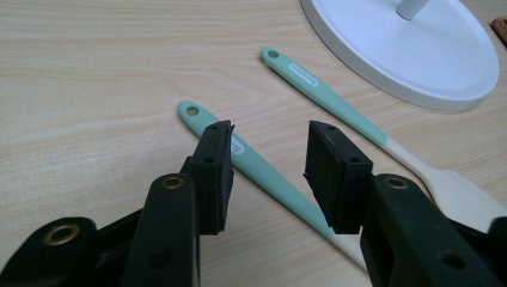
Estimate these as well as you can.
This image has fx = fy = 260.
closer to viewer the brush handle at pixel 197,117 vs the teal handle at pixel 297,74	brush handle
the teal handle at pixel 297,74 size along longest axis (cm)	10.6
